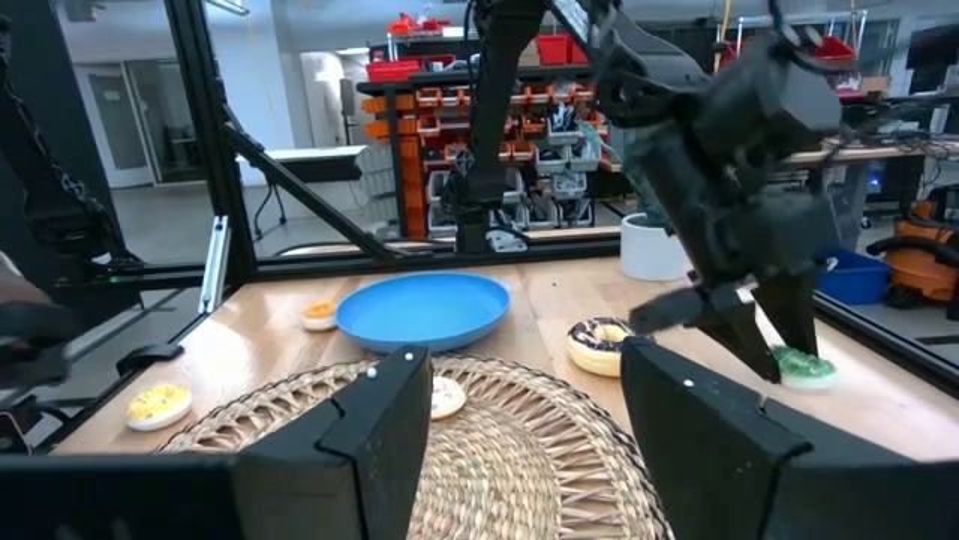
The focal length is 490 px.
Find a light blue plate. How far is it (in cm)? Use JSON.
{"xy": [435, 309], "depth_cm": 59.2}
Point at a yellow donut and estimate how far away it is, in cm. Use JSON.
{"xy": [597, 335], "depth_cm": 45.7}
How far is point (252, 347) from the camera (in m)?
0.534
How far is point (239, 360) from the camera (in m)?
0.505
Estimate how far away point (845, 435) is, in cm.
6.4
